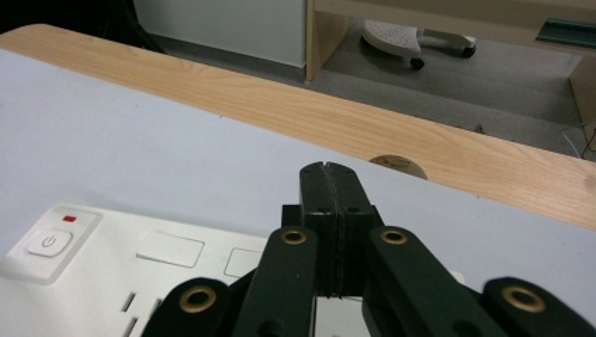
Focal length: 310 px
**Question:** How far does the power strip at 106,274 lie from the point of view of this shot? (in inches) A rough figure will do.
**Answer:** 5 inches.

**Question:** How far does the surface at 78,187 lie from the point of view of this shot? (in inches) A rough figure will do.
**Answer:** 8 inches.

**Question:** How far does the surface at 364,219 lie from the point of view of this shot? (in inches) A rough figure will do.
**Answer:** 3 inches.

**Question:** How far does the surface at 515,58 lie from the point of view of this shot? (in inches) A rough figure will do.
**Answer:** 64 inches.

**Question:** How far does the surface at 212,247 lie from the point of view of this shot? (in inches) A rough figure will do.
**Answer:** 6 inches.

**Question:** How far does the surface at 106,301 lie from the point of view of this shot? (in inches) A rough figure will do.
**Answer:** 5 inches.

